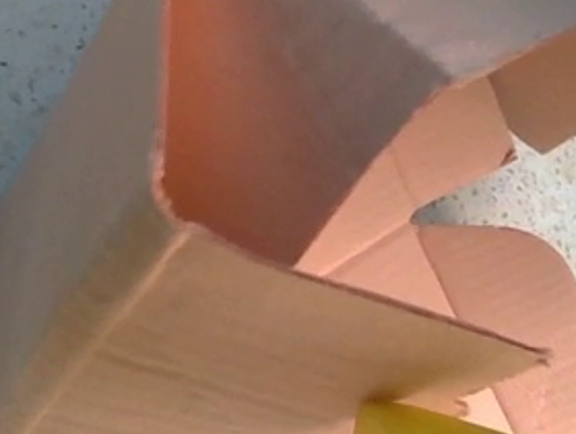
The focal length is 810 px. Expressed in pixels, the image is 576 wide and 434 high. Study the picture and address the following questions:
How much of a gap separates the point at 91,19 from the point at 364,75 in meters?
0.142

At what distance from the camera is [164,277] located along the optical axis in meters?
0.070

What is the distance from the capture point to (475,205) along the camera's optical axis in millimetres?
303

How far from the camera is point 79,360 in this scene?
0.272 ft

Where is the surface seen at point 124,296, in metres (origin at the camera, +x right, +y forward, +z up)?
(-0.015, 0.073, -0.007)

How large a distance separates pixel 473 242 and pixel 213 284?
0.192 m

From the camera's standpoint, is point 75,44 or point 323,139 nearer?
point 323,139

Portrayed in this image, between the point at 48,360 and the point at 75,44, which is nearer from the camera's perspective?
the point at 48,360

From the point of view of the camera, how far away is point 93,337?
0.079 meters

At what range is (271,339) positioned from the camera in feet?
0.270

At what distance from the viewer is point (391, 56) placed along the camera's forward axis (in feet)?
0.244

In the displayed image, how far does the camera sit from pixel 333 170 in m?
0.079

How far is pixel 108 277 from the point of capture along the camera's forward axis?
7.4cm

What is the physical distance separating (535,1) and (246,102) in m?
0.034

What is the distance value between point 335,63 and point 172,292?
2.7cm

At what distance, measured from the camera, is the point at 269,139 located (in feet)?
0.277

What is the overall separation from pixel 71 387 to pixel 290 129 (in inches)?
1.46

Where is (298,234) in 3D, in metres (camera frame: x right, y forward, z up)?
(0.001, 0.083, -0.002)

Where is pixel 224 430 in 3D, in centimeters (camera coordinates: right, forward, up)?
(-0.8, 10.4, -2.7)

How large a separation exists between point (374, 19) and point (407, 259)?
171 millimetres
